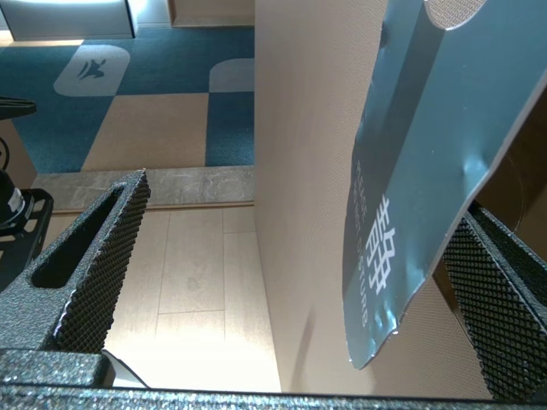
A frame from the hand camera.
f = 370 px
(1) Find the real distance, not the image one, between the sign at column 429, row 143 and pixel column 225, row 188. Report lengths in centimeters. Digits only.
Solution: 146.5
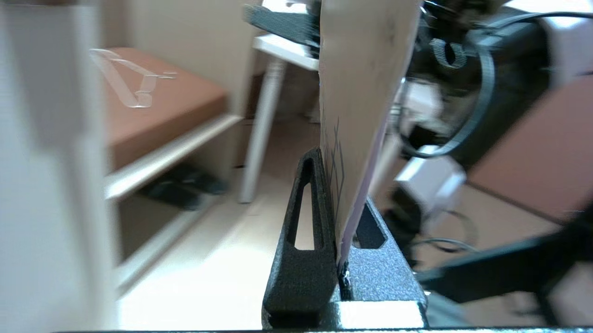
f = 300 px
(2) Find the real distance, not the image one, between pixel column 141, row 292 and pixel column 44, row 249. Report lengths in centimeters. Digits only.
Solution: 59.7
